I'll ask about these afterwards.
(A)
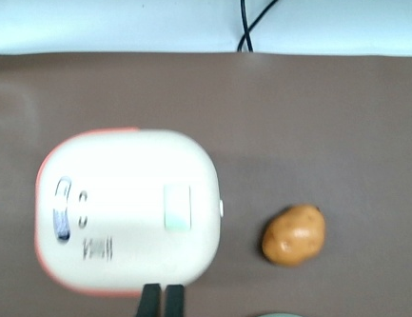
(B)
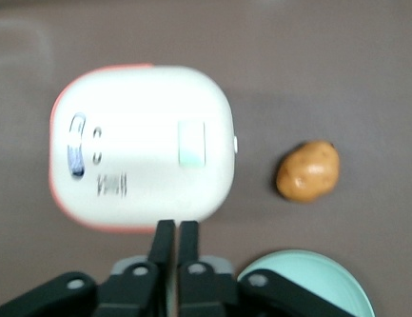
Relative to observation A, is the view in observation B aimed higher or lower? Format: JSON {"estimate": "lower"}
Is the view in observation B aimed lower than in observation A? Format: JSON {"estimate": "yes"}
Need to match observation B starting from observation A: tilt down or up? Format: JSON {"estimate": "down"}
